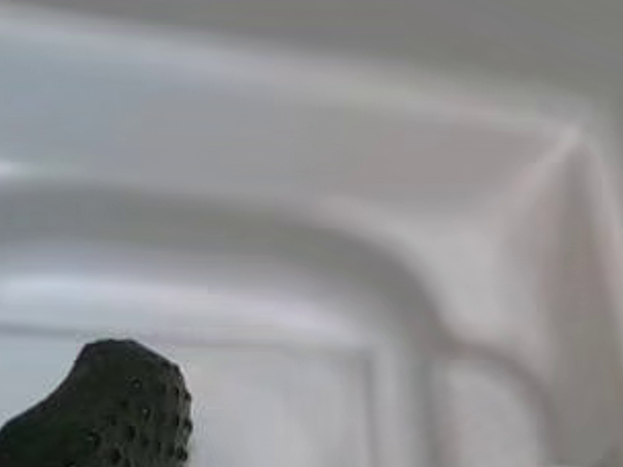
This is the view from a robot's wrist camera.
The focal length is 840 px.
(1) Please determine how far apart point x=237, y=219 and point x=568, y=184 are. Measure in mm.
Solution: It's about 50 millimetres.
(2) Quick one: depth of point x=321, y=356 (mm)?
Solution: 115 millimetres from the camera.
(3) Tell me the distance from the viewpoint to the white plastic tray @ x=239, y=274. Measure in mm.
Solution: Estimated at 120 millimetres.
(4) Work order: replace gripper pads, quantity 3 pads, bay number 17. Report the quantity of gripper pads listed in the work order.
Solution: The work order lists 3 pads.
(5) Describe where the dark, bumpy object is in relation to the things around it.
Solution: It is in front of a pale, glossy surface with raised, rounded edges.
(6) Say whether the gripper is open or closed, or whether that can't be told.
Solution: Can't be told
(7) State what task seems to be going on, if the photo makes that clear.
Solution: Unclear from this photo
